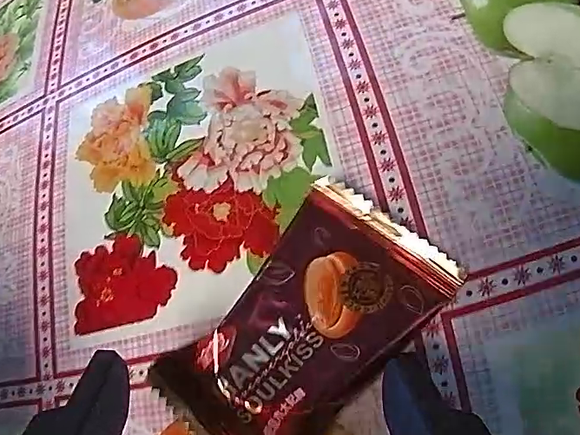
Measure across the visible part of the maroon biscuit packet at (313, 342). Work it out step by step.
Physical span ≈ 3.7 cm
Edge pixels: (248, 285), (363, 386)
Apparent span = √((363 - 248)² + (386 - 285)²) = 153 px
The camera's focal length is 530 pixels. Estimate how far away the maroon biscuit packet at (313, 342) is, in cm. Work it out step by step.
Distance = focal length · physical span / apparent span = 530 · 3.7 / 153 = 12.8 cm
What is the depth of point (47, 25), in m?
0.24
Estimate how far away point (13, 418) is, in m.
0.17
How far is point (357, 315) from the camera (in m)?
0.12
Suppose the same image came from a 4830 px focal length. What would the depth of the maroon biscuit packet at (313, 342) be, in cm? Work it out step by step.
Distance = focal length · physical span / apparent span = 4830 · 3.7 / 153 = 116.8 cm
